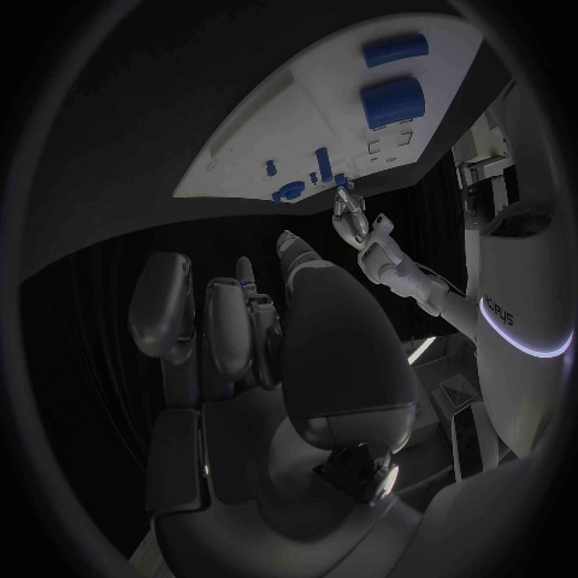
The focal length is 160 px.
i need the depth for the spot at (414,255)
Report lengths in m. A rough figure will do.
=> 1.12 m
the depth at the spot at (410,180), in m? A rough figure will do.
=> 0.46 m
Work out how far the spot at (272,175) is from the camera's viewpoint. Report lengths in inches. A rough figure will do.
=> 8 in
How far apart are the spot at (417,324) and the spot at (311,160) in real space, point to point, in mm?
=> 1519 mm
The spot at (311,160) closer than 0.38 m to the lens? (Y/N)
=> Y
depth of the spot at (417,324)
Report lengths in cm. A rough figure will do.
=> 114 cm
